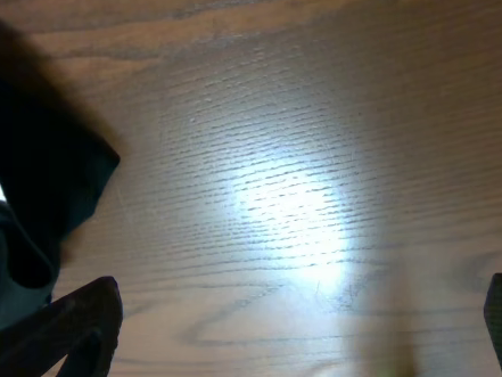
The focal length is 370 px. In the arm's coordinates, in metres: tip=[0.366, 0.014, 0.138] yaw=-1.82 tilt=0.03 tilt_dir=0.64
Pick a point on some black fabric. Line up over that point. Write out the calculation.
Black fabric: at (11, 142)
Going straight down, the gripper lands at: (308, 131)
Offset right in the picture ≈ -0.174 m
Offset up in the picture ≈ -0.001 m
Picture right, in the arm's axes = (cos(yaw), sin(yaw)) = (cos(-1.82), sin(-1.82)) = (-0.247, -0.969)
Picture up, in the arm's axes = (-sin(yaw), cos(yaw)) = (0.969, -0.247)
Move = offset right × picture right + offset up × picture up = -0.174 × (-0.247, -0.969) + (-0.001) × (0.969, -0.247) = (0.042, 0.169) m
Goal = tip + move = (0.366, 0.014) + (0.042, 0.169) = (0.408, 0.183) m
Distance to move = √(0.042² + 0.169²) = 0.174 m
Lined up already (within 0.02 m)? 0.174 ≥ 0.02, so no
